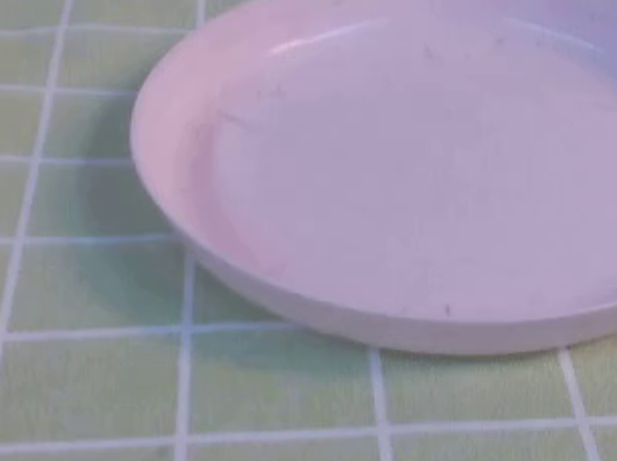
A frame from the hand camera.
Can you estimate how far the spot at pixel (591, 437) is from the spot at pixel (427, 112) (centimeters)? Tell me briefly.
Best guess: 14.5 cm.

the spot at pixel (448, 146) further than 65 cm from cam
no

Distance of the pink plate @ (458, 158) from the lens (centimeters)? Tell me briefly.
It's roughly 37.5 cm from the lens.

